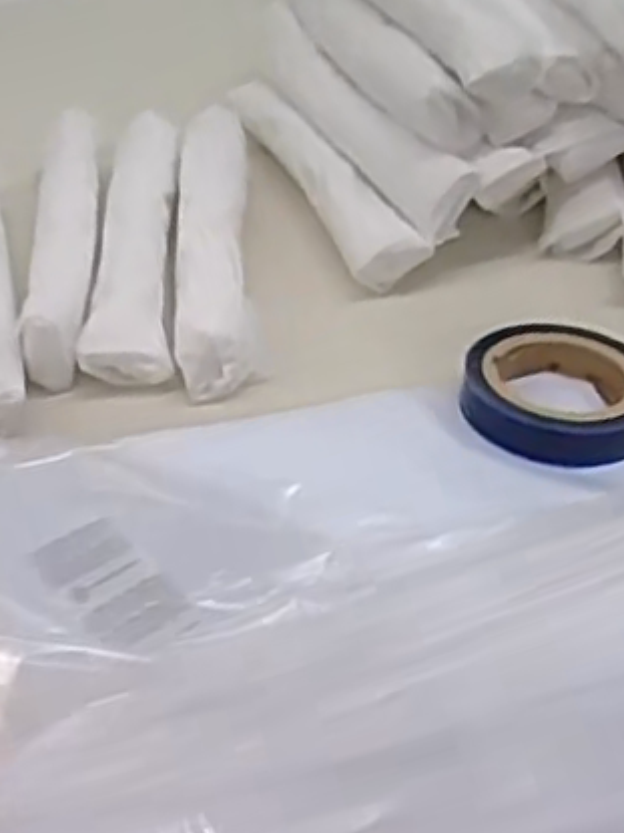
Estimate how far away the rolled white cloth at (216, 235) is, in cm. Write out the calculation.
Opposite edges: (216, 105), (216, 401)
Actual span ≈ 21.0 cm
Apparent span = 401 − 105 = 296 px
Focal length ≈ 1150 px
Distance = focal length × actual span / apparent span = 1150 × 21.0 / 296 = 81.6 cm
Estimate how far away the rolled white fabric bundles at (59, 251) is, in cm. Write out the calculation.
Opposite edges: (82, 111), (44, 389)
Actual span ≈ 20.2 cm
Apparent span = √((82 − 44)² + (389 − 111)²) = 281 px
Distance = focal length × actual span / apparent span = 1150 × 20.2 / 281 = 82.7 cm
